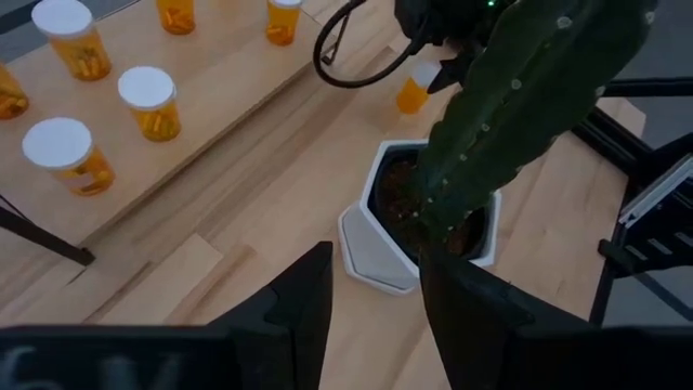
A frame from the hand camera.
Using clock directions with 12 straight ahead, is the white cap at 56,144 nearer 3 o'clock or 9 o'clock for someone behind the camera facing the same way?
9 o'clock
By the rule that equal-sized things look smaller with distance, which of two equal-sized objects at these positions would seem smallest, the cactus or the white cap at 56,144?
the white cap
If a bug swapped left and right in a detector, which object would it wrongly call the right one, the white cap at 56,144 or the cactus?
the white cap
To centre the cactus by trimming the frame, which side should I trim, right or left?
left
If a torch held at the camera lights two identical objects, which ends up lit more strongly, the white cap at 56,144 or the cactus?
the cactus
